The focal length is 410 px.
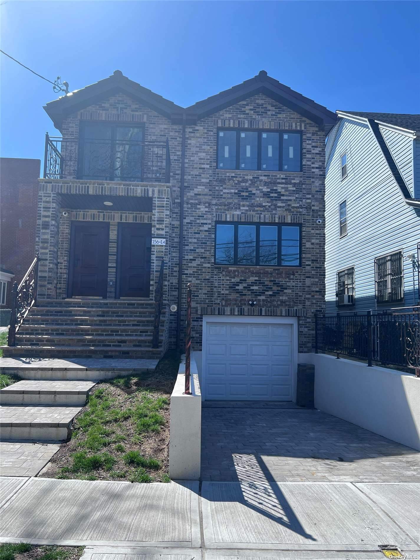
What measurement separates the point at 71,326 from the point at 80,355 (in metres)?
1.07

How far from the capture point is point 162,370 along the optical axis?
732 cm

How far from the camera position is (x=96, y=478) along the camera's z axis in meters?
4.36

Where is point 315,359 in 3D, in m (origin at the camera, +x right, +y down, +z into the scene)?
(2.88, 2.18, 11.22)

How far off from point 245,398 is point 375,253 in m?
6.59

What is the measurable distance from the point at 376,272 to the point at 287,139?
5300mm

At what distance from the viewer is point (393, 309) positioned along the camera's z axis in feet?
22.9

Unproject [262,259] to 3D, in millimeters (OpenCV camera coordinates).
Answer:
(1517, -589, 11766)

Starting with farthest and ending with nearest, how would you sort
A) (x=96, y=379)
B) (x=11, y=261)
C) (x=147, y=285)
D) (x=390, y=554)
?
(x=11, y=261), (x=147, y=285), (x=96, y=379), (x=390, y=554)

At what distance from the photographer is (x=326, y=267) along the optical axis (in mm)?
18531

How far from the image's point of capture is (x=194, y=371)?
286 inches

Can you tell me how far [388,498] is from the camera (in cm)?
427

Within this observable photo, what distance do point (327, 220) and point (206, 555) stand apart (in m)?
16.8

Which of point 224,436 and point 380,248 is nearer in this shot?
point 224,436

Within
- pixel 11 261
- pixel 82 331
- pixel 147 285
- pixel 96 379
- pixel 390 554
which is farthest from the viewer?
pixel 11 261

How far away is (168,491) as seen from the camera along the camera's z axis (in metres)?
4.27

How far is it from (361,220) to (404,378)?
9455mm

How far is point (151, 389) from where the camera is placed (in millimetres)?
6375

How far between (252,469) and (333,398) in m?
5.14

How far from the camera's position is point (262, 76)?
1196 centimetres

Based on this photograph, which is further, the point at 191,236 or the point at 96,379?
the point at 191,236

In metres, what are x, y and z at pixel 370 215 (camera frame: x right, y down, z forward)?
(5.56, -2.22, 14.18)
